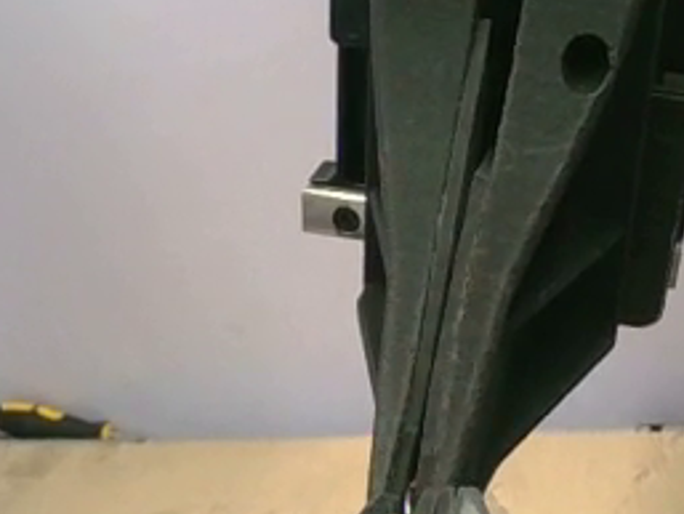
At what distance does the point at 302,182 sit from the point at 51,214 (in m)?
0.212

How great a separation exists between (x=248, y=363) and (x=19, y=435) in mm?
225

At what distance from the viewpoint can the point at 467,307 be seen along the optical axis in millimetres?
170

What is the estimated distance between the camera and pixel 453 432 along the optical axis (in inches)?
6.45

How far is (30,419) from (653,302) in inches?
34.11

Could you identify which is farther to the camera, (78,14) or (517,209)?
(78,14)

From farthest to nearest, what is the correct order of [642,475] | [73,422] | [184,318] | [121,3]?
[73,422], [184,318], [121,3], [642,475]

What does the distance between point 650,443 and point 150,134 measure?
433 millimetres

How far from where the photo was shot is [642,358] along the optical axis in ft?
2.739

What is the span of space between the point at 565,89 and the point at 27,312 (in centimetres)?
86.2

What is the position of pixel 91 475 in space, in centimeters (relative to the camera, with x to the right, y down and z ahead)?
(-18.7, 16.7, 89.2)

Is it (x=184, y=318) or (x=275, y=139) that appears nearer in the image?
(x=275, y=139)

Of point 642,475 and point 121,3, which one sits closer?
point 642,475

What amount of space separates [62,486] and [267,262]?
0.227m

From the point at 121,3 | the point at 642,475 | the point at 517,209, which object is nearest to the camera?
the point at 517,209

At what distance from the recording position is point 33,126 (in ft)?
2.993

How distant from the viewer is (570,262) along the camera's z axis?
0.189m

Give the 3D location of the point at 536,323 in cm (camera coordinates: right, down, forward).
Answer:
(3.4, 1.2, 19.8)

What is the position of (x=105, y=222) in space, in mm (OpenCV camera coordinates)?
(-181, -26, 927)

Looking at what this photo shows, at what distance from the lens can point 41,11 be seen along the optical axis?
0.872 meters

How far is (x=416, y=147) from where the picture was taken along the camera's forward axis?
0.587ft

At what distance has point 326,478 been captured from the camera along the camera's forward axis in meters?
0.821

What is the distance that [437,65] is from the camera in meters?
0.181
